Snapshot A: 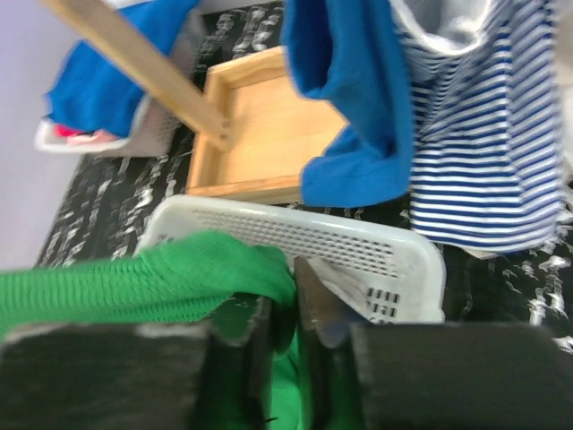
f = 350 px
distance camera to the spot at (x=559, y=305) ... 329 mm
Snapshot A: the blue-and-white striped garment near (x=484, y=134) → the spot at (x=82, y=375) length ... 355 mm
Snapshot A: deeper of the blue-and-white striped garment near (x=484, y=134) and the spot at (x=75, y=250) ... The spot at (x=75, y=250)
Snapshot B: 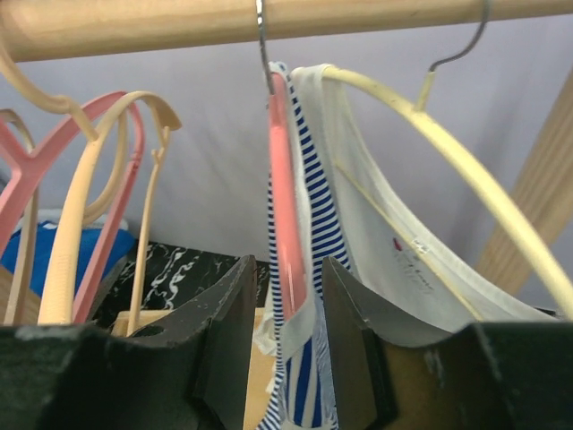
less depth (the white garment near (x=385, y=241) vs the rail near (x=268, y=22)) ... The rail
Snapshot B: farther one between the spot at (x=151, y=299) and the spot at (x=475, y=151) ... The spot at (x=151, y=299)
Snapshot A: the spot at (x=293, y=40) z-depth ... 183 mm
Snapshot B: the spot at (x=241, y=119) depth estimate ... 496 mm
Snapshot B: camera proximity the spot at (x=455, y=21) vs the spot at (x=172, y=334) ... The spot at (x=172, y=334)
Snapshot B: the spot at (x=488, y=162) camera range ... 444 mm
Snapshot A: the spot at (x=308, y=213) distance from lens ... 352 mm
